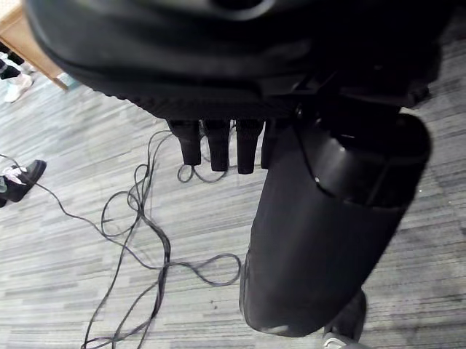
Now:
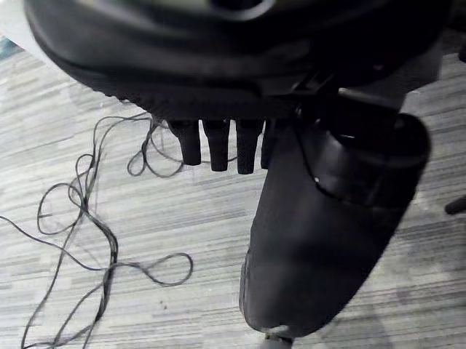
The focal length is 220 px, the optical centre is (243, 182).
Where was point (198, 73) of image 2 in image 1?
on the gripper
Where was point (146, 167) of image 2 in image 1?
[194, 174]
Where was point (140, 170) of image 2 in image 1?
[188, 177]
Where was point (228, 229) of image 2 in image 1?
hidden
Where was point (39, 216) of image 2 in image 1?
[103, 221]
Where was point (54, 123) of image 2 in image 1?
[115, 141]
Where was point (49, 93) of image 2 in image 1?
[110, 115]
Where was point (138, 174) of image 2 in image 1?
[187, 180]
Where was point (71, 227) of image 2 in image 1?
[130, 230]
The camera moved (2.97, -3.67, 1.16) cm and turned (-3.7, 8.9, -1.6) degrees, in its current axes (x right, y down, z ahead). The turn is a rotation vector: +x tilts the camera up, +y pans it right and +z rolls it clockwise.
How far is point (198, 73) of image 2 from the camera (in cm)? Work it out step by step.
Same point in image 1: it moves with the camera, so can't triangulate
Estimated depth ≈ 5.0 cm
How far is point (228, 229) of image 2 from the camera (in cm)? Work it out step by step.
Same point in image 1: hidden, so can't triangulate
Estimated depth ≈ 61.2 cm
